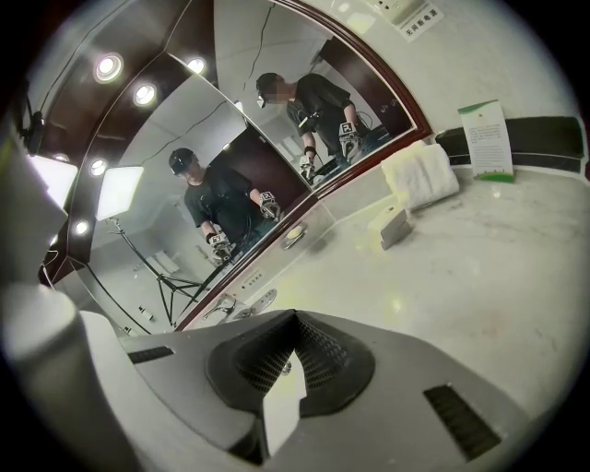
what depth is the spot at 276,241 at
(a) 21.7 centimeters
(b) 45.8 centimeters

b

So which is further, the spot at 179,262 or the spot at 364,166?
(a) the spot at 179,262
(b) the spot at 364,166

a

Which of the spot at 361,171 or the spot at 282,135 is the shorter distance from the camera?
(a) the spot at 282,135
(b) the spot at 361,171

b

